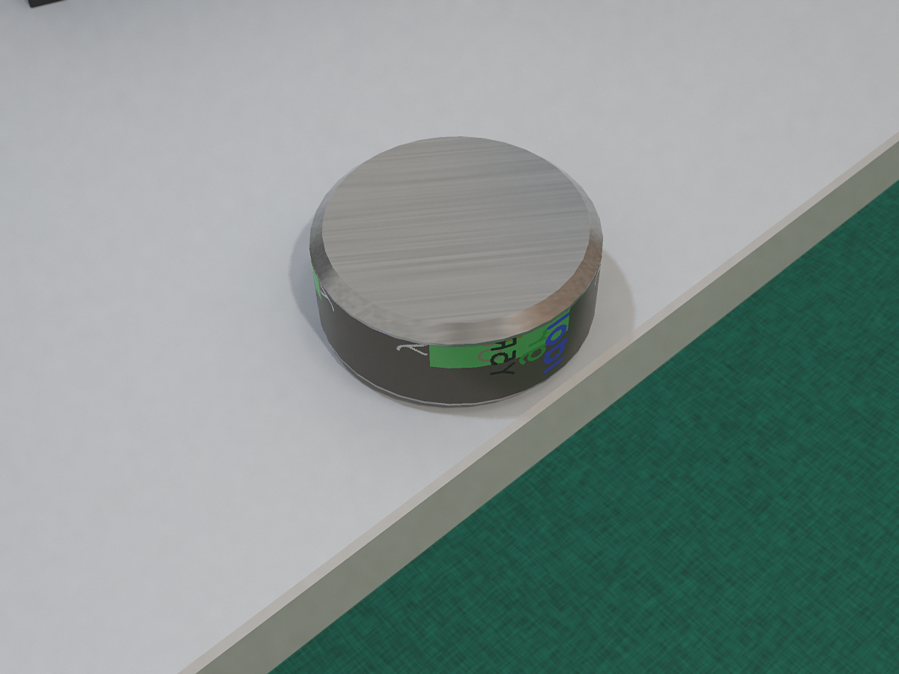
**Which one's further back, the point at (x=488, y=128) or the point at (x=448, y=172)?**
point at (x=488, y=128)

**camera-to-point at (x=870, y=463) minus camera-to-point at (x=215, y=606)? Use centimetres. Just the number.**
87.8

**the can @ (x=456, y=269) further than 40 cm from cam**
No

